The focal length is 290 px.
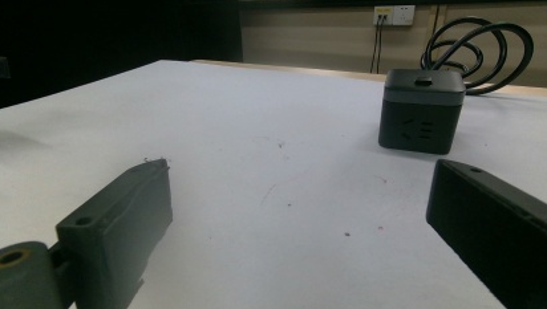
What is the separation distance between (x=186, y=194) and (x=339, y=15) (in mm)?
1432

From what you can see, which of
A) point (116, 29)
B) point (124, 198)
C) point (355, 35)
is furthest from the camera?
point (355, 35)

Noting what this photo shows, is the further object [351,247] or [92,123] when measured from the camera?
[92,123]

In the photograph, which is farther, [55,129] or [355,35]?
[355,35]

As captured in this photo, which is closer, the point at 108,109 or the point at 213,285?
the point at 213,285

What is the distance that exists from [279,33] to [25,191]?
1.529 meters

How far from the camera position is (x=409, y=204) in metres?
0.197

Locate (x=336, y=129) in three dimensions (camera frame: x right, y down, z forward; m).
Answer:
(0.065, -0.026, 0.299)

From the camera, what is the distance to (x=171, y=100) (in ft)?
1.386

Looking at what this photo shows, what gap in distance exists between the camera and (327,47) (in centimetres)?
150.3

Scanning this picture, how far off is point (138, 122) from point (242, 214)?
23.2 centimetres

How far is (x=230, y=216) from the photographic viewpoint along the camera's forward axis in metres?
0.202

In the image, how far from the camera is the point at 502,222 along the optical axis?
62 millimetres

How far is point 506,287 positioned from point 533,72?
157.5 cm

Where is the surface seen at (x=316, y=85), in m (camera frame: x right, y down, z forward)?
(0.063, -0.101, 0.421)

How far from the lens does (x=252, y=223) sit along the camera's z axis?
19.5cm

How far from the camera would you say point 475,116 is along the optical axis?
305 mm

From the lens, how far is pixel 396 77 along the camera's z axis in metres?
0.254

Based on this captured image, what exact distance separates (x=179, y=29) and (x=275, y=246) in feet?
3.694

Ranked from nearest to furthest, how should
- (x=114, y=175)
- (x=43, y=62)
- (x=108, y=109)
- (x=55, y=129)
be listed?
(x=114, y=175)
(x=55, y=129)
(x=108, y=109)
(x=43, y=62)

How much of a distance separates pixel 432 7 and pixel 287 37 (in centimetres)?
69.8

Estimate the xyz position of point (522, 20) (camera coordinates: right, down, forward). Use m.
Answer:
(0.983, -0.530, 1.136)

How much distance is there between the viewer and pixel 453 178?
7.4cm
